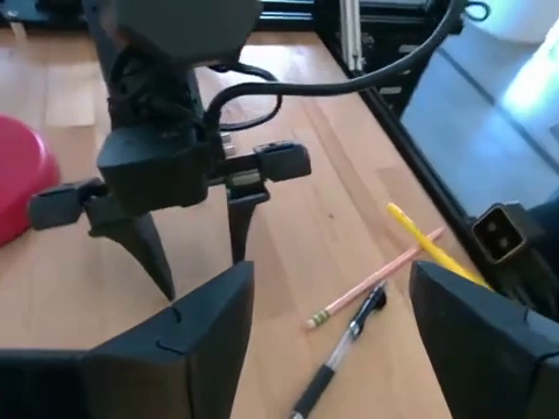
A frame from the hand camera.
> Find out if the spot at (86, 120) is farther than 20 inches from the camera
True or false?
false
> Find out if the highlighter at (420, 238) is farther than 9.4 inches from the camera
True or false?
true
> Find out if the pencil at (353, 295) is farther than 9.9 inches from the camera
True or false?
true
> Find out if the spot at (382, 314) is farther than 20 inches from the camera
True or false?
false
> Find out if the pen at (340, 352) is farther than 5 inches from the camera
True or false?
true
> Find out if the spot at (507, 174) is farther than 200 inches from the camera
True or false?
false
